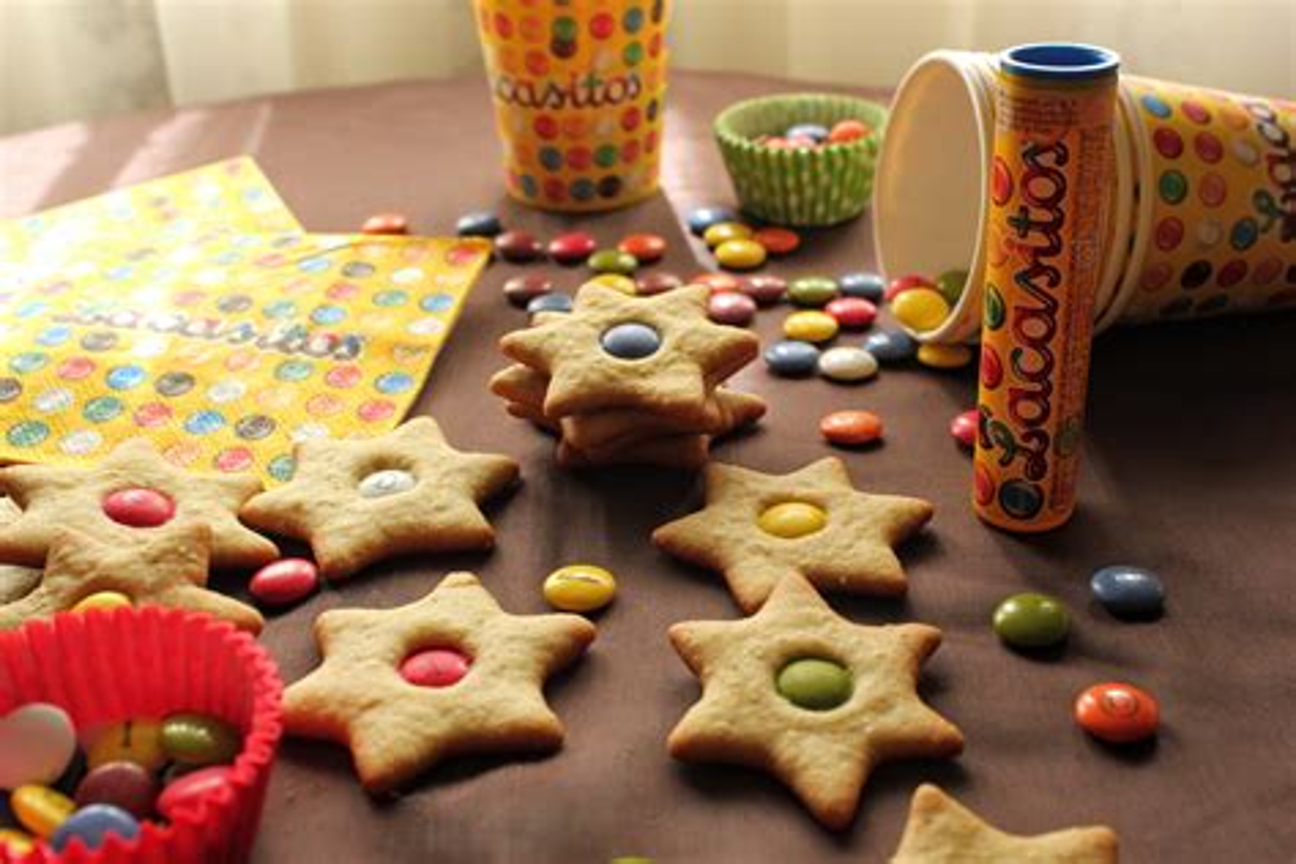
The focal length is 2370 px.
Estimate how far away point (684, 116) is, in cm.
74.9
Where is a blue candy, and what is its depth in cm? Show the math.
Pixel: (94, 827)
Edge pixels: (50, 838), (135, 818)
Apparent size = √((135 − 50)² + (838 − 818)²) = 87 px
Real size ≈ 1.4 cm
Distance from the camera = focal length × real size / apparent size = 2370 × 1.4 / 87 = 38.1 cm
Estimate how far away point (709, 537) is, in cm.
48.3
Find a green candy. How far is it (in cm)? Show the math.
Pixel: (200, 739)
Edge pixels: (162, 734), (241, 747)
Apparent size = √((241 − 162)² + (747 − 734)²) = 80 px
Real size ≈ 1.4 cm
Distance from the camera = focal length × real size / apparent size = 2370 × 1.4 / 80 = 41.5 cm
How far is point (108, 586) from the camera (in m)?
0.46
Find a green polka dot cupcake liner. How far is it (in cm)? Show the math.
Pixel: (805, 168)
Edge pixels: (720, 149), (876, 165)
Apparent size = √((876 − 720)² + (165 − 149)²) = 157 px
Real size ≈ 4.3 cm
Distance from the camera = focal length × real size / apparent size = 2370 × 4.3 / 157 = 64.9 cm
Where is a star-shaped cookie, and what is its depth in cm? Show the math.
Pixel: (433, 712)
Edge pixels: (285, 712), (591, 641)
Apparent size = √((591 − 285)² + (712 − 641)²) = 314 px
Real size ≈ 5.7 cm
Distance from the camera = focal length × real size / apparent size = 2370 × 5.7 / 314 = 43.0 cm
